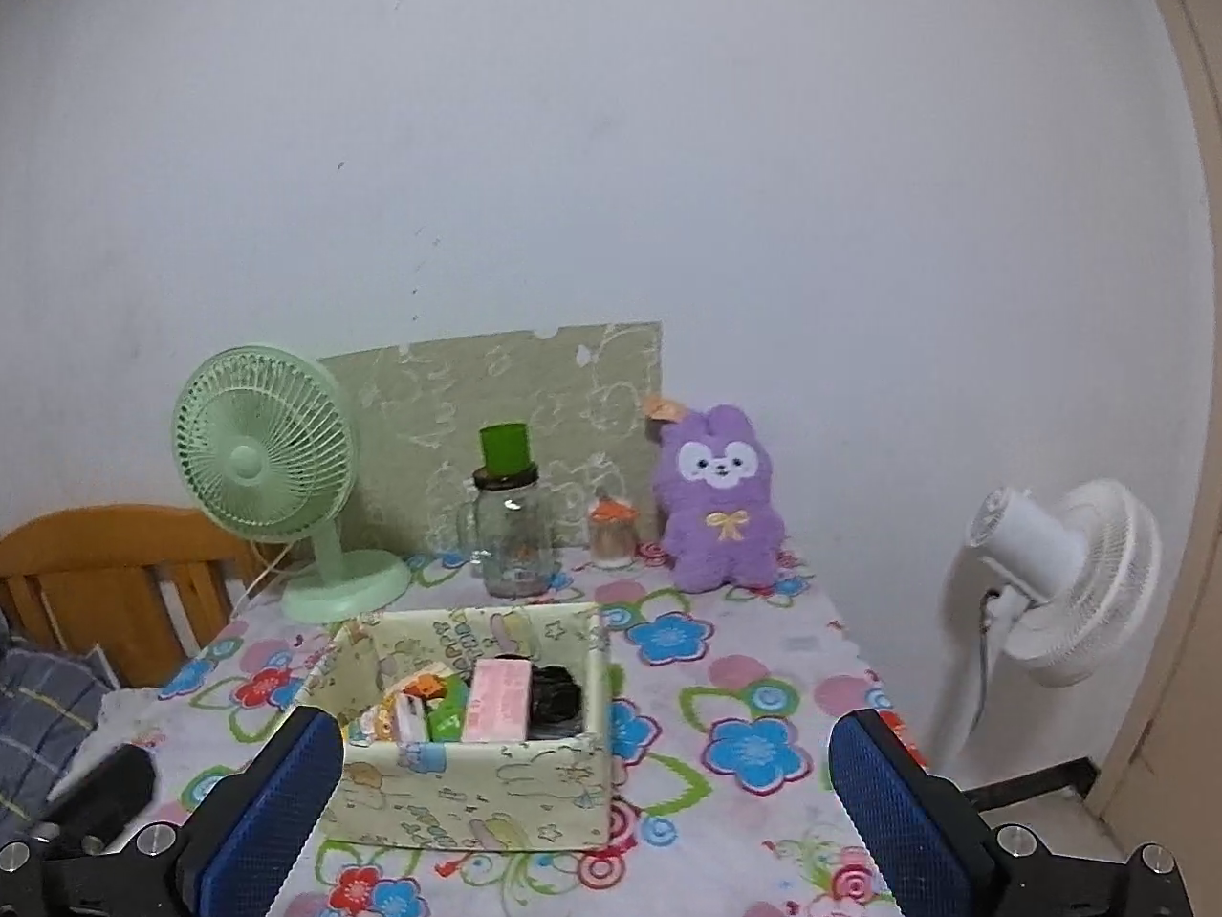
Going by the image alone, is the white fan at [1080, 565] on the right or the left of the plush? right
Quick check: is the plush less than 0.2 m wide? Yes.
